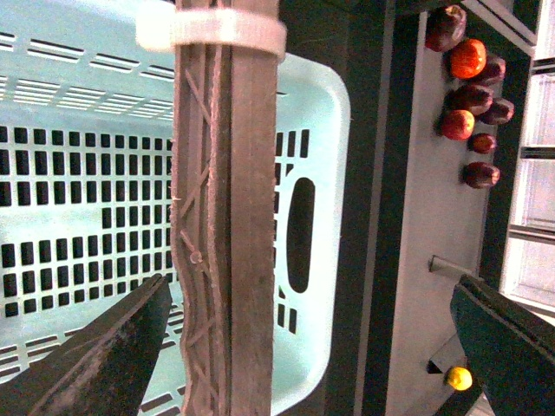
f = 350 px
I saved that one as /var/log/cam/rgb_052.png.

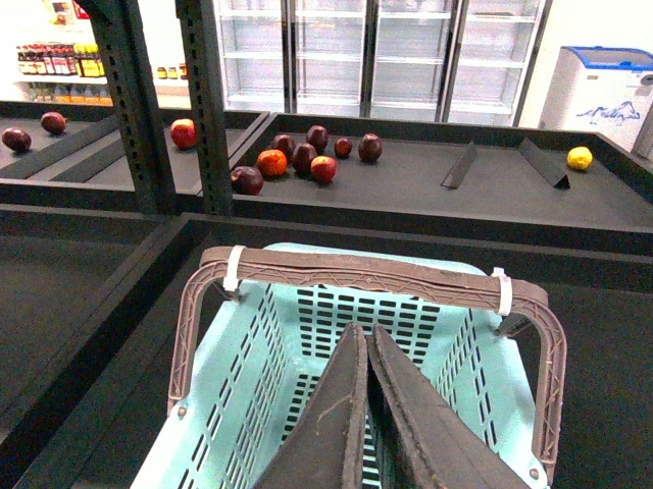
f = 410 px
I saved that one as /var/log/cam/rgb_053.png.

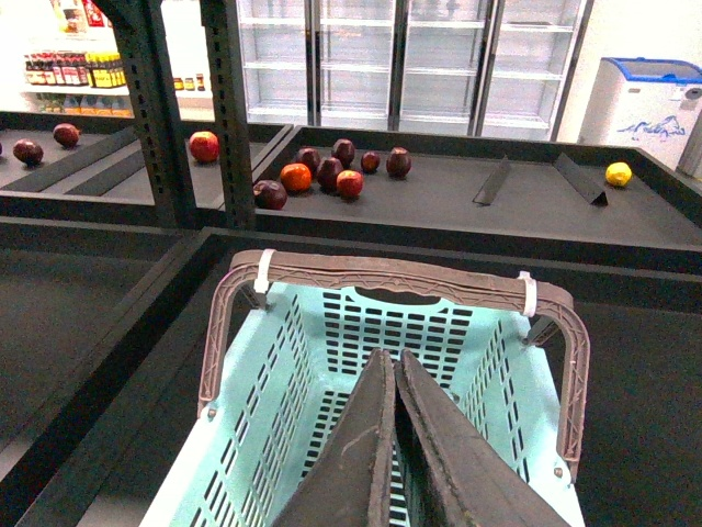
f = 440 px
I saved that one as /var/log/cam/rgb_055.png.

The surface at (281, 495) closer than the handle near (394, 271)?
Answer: No.
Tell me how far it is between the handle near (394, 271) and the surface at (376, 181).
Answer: 1044mm.
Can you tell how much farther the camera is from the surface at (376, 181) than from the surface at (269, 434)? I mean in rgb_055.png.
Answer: 883mm.
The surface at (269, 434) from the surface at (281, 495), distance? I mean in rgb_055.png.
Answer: 80mm.
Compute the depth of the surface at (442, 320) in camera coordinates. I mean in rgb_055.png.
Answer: 554mm.
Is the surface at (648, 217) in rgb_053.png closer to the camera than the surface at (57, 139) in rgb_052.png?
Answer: No.
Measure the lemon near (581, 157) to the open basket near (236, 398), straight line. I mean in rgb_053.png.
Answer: 1306mm.
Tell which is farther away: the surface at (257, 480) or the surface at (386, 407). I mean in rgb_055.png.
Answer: The surface at (257, 480).
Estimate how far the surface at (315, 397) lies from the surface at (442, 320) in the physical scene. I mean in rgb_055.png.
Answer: 204mm.
